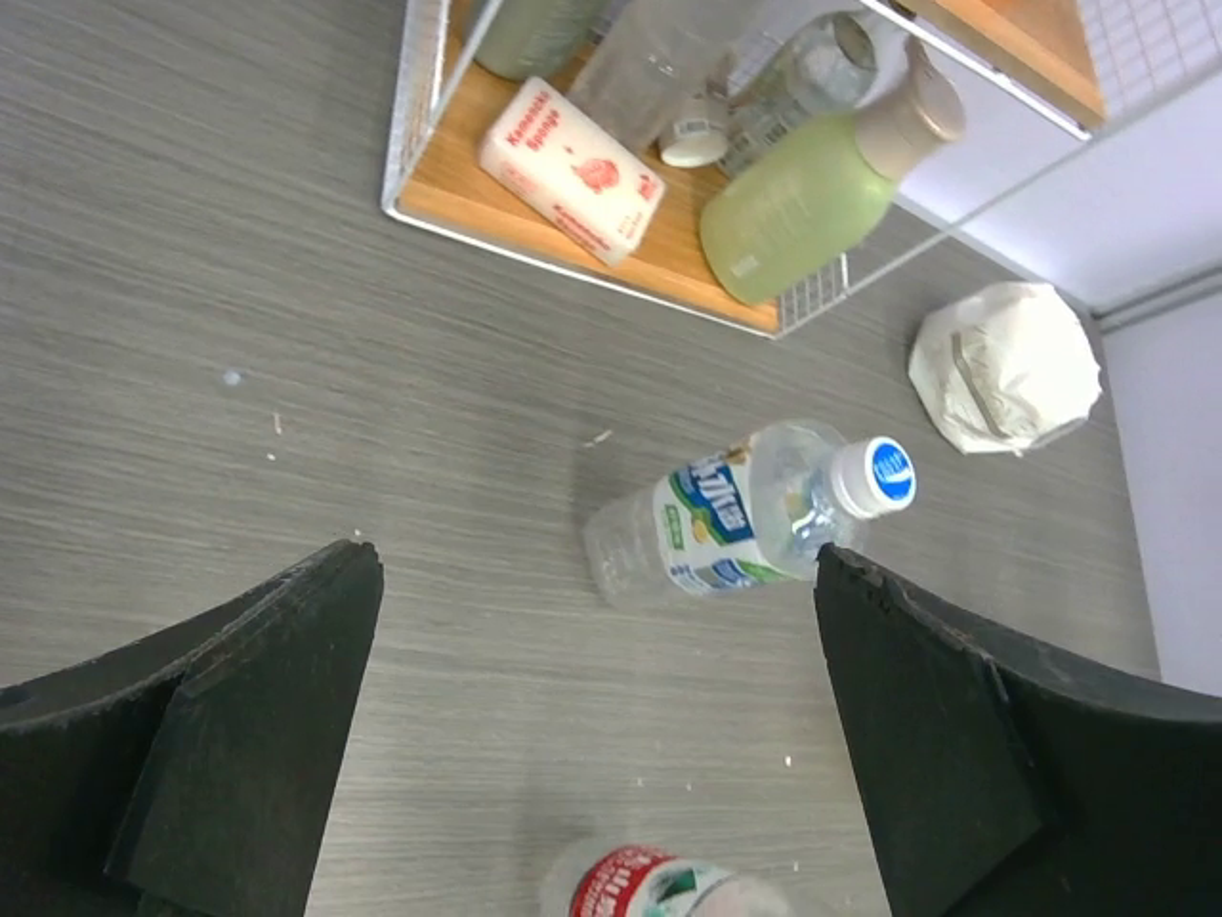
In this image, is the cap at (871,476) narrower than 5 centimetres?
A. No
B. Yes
B
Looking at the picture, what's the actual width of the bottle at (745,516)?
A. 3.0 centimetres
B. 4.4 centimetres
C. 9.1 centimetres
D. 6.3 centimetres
D
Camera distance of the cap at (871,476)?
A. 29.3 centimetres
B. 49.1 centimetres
A
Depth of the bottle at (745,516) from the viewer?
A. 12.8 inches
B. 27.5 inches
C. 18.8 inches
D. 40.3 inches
A
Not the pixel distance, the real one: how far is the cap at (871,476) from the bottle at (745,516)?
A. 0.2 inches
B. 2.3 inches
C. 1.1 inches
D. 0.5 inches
B
